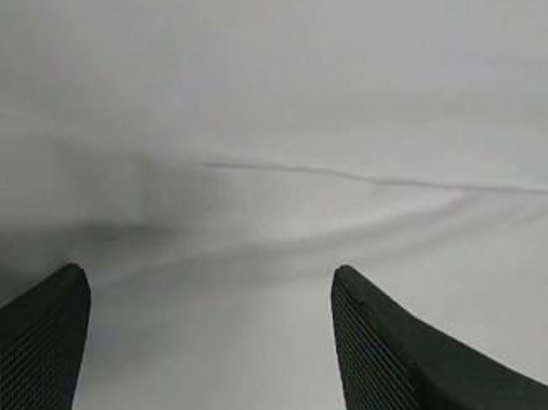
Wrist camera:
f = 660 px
### remaining fingertip advance to the white cloth at pixel (207,44) in m? Answer in JSON.
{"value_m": 0.046}

